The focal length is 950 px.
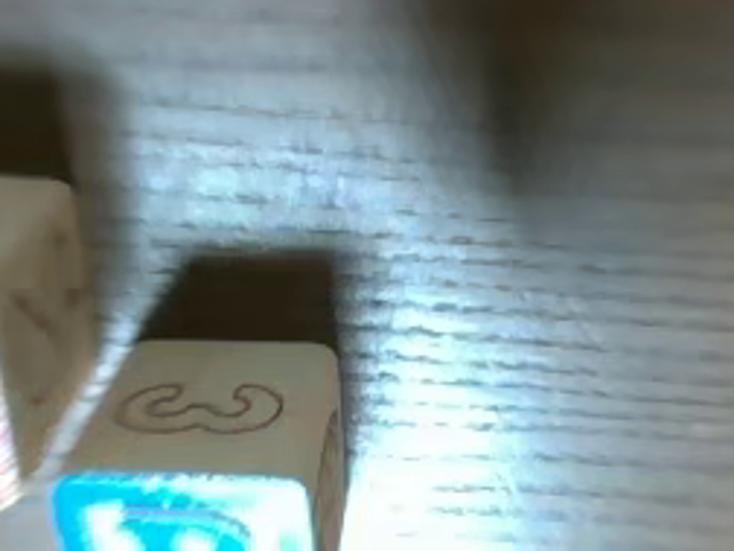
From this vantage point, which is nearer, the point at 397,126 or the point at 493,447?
the point at 397,126

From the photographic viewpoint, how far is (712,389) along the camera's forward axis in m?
0.128

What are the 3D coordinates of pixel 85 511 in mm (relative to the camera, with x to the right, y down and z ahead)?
(-32, 27, 108)

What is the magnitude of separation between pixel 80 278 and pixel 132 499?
0.110 ft

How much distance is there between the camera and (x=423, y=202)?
0.120m

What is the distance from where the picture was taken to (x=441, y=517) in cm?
14.3

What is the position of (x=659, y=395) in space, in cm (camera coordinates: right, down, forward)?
(4.1, 1.7, 13.0)

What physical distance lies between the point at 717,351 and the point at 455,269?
0.123ft

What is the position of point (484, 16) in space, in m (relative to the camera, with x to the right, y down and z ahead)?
(0.014, -0.029, 0.110)

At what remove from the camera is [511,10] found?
109 mm

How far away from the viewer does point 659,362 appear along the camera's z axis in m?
0.128

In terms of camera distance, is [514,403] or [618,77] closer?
[618,77]

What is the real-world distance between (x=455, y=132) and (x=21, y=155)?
55 millimetres

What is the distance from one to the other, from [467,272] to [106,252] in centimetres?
4.8

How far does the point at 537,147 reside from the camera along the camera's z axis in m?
0.116

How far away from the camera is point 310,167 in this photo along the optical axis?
4.74 inches

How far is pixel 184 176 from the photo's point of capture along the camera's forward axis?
0.122m

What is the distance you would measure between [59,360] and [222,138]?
3.5cm

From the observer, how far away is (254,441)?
0.111 m

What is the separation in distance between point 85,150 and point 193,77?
18 millimetres
